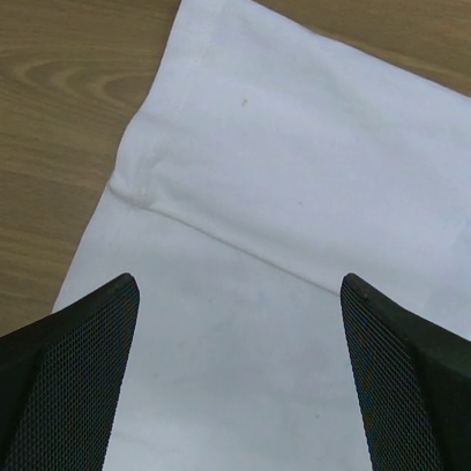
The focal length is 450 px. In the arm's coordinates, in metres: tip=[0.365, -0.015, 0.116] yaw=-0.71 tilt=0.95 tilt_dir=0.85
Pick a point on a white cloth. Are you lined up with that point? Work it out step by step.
White cloth: pixel (288, 162)
Going straight down, the gripper lands at: (241, 276)
Offset right in the picture ≈ 0.025 m
Offset up in the picture ≈ 0.063 m
Picture right, in the arm's axes = (cos(yaw), sin(yaw)) = (cos(-0.71), sin(-0.71)) = (0.758, -0.652)
Picture up, in the arm's axes = (-sin(yaw), cos(yaw)) = (0.652, 0.758)
Move = offset right × picture right + offset up × picture up = 0.025 × (0.758, -0.652) + 0.063 × (0.652, 0.758) = (0.060, 0.031) m
New position = tip + move = (0.365, -0.015) + (0.060, 0.031) = (0.425, 0.016) m
Length of the move = √(0.060² + 0.031²) = 0.068 m
Lined up (within 0.02 m)? 0.068 ≥ 0.02, so no
